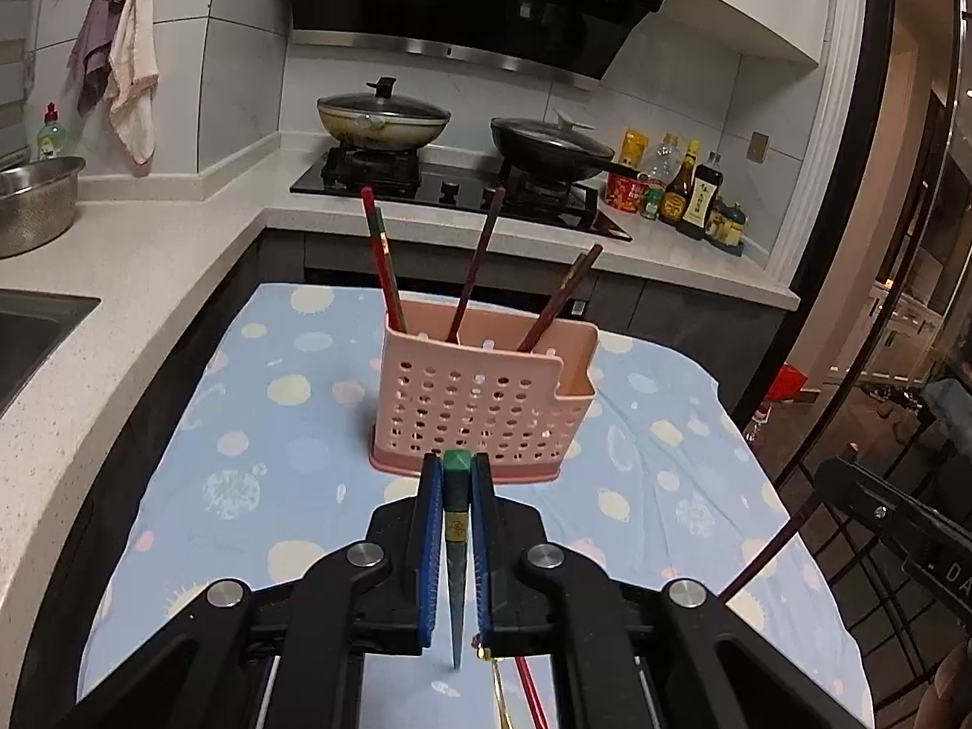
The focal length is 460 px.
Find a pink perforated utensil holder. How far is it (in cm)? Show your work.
Position in the image: (477, 395)
Edge pixels: (380, 383), (587, 408)
Apparent span = sqrt((587 - 380)^2 + (408 - 383)^2) = 209 px
Physical span ≈ 17.7 cm
Distance = focal length * physical span / apparent span = 460 * 17.7 / 209 = 39.0 cm
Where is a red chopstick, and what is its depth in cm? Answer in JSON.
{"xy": [522, 668], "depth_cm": 26.3}
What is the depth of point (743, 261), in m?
1.142
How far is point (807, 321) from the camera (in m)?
1.770
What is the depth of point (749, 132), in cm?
114.9
